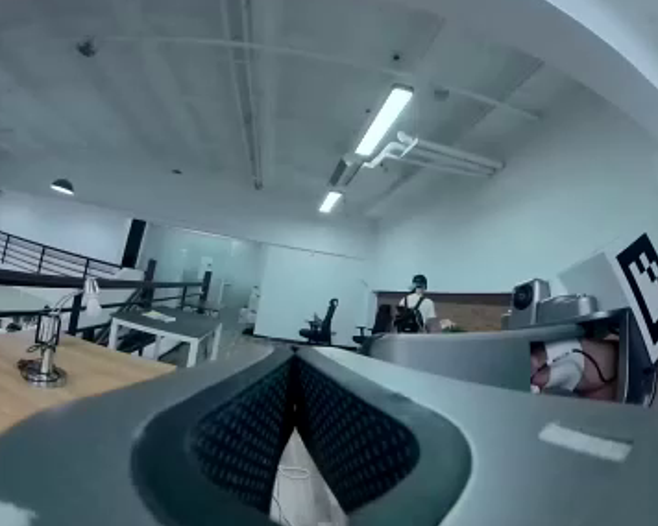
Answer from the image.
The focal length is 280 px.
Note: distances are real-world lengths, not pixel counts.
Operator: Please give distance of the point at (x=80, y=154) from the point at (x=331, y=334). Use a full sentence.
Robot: The segment joining the point at (x=80, y=154) and the point at (x=331, y=334) has a length of 739 centimeters.
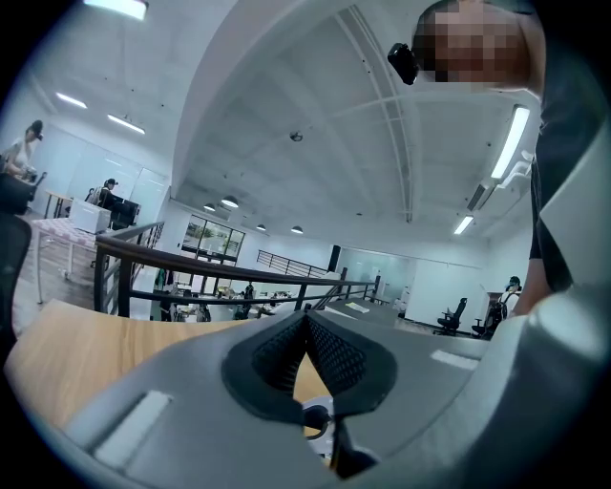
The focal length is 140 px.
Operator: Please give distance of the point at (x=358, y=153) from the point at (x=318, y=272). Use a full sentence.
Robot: The segment joining the point at (x=358, y=153) and the point at (x=318, y=272) has a length of 488 centimeters.
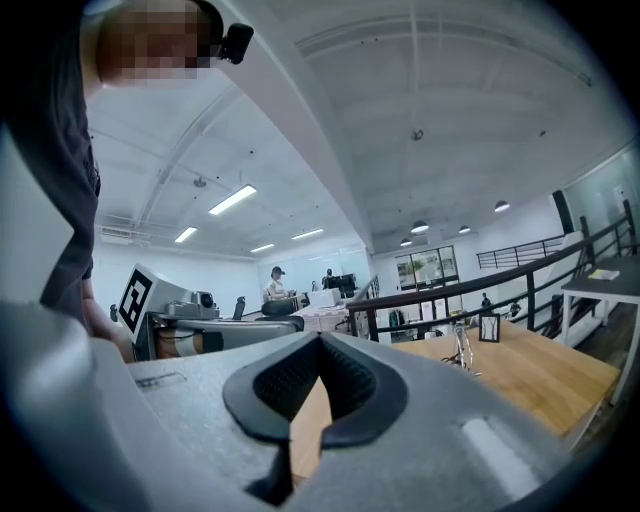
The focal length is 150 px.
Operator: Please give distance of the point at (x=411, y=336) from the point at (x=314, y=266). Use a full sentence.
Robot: The segment joining the point at (x=411, y=336) and the point at (x=314, y=266) has a length of 596 centimeters.
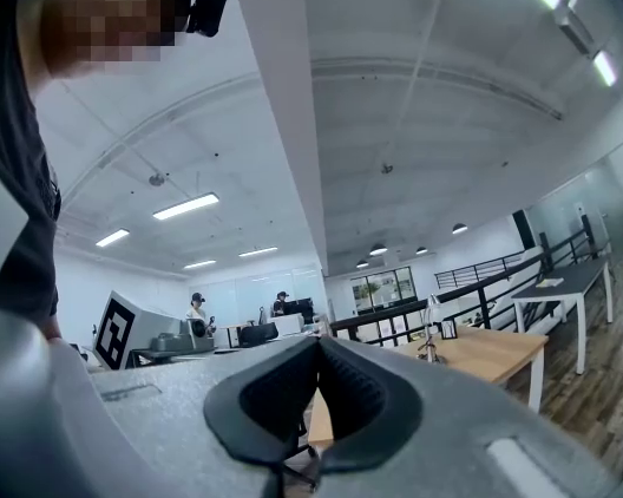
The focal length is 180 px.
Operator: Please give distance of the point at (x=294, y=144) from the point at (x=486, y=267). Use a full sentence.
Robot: The segment joining the point at (x=294, y=144) and the point at (x=486, y=267) has a length of 757 centimeters.
